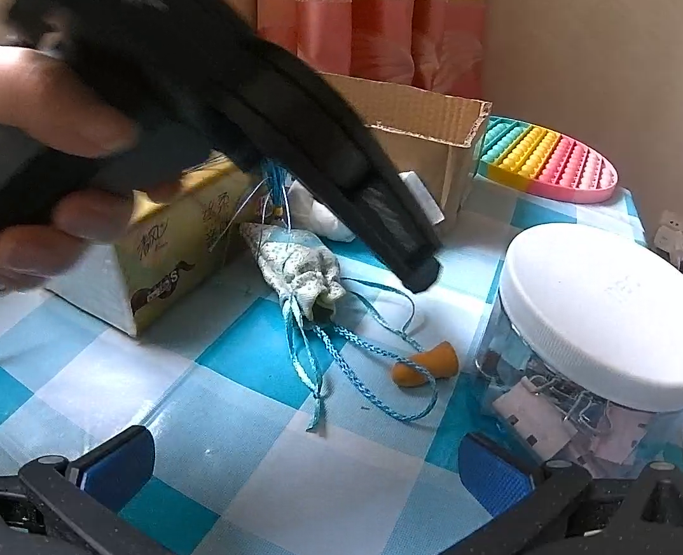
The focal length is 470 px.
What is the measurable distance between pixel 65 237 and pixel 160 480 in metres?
0.096

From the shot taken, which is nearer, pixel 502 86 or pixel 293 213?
pixel 293 213

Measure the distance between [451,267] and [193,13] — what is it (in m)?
0.228

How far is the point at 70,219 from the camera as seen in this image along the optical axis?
0.117 metres

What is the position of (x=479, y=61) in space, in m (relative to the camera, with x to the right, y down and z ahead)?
(0.328, -0.512, 1.000)

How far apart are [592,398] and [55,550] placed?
0.145 m

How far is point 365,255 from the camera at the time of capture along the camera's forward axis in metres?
0.288

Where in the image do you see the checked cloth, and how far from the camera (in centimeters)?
[255, 358], 21.2 centimeters

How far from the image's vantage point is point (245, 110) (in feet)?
0.321

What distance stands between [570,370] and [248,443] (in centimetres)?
12.1

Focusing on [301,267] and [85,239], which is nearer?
[85,239]

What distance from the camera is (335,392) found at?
0.653ft

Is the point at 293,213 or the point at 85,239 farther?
the point at 293,213

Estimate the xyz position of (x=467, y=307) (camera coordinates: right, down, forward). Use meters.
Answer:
(0.069, 0.016, 0.255)

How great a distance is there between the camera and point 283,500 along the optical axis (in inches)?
6.09

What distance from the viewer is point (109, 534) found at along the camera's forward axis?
5.5 centimetres

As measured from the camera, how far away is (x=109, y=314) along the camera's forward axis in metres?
0.213

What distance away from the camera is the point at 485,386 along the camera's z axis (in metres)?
0.188
